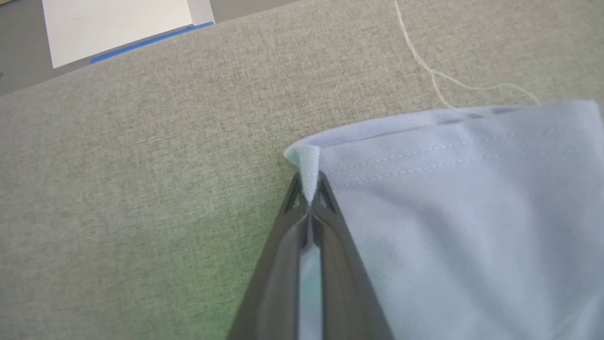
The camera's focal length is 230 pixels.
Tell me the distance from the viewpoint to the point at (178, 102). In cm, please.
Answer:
10 cm
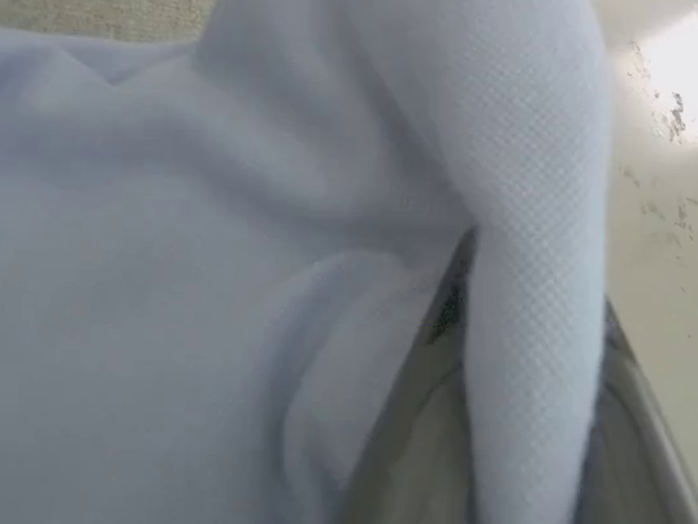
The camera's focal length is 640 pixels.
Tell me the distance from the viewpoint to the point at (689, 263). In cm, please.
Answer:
90 cm
